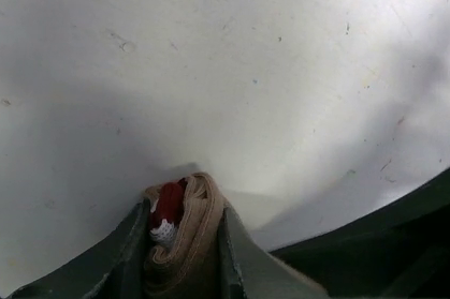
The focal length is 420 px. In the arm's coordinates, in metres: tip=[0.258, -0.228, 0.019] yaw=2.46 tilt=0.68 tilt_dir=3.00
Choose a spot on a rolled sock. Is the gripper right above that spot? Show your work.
Rolled sock: at (184, 265)
Going straight down, the gripper lands at: (169, 198)
Error right in the image ~ -0.016 m (measured in the arm's xy plane; from this camera angle, the point appears right of the landing spot)
Error up in the image ~ 0.006 m (measured in the arm's xy plane; from this camera angle, the point appears below the landing spot)
Image right, in the arm's axes = (cos(yaw), sin(yaw)) = (cos(2.46), sin(2.46)) = (-0.777, 0.630)
Image up, in the arm's axes = (-sin(yaw), cos(yaw)) = (-0.630, -0.777)
Move = error right * image right + error up * image up = -0.016 * (-0.777, 0.630) + 0.006 * (-0.630, -0.777) = (0.009, -0.015) m
New position = tip + move = (0.258, -0.228) + (0.009, -0.015) = (0.267, -0.243) m
Distance to move = sqrt(0.009**2 + (-0.015)**2) = 0.017 m
Lined up (within 0.02 m)? 0.017 < 0.02, so yes
